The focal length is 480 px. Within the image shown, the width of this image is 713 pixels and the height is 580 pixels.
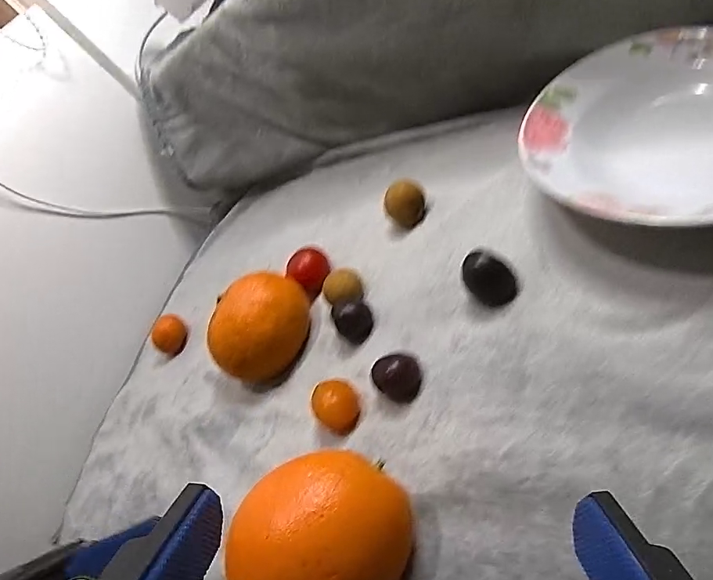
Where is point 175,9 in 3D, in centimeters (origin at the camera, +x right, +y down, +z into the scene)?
(-20.3, -31.8, 44.6)

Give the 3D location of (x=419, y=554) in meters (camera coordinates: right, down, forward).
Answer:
(0.023, 0.098, 0.160)

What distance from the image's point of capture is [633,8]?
0.737 feet

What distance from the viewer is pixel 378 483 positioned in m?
0.15

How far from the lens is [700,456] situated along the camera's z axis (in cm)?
11.9

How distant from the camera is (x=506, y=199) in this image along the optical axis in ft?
0.88

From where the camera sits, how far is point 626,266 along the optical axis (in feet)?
0.62

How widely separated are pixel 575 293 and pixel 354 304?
120 millimetres

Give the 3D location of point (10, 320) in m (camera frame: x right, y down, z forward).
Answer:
(-0.354, 0.016, 0.400)

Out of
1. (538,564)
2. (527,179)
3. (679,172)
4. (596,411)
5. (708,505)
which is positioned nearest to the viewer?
(708,505)

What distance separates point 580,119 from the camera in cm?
24.8

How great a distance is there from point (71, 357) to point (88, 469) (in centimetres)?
11.9

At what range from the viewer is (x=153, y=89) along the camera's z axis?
48.4cm

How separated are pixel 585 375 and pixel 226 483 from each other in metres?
0.20

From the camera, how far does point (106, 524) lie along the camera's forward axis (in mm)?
321

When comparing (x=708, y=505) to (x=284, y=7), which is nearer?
(x=708, y=505)

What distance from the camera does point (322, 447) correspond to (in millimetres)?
231

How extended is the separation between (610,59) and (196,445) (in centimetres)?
37.1

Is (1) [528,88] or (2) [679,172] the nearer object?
(2) [679,172]

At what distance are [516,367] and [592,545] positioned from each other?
0.11 metres

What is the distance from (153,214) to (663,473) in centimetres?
55.2

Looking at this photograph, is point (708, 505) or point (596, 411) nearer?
point (708, 505)

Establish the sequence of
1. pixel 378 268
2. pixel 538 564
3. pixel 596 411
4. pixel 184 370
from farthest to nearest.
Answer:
pixel 184 370 → pixel 378 268 → pixel 596 411 → pixel 538 564
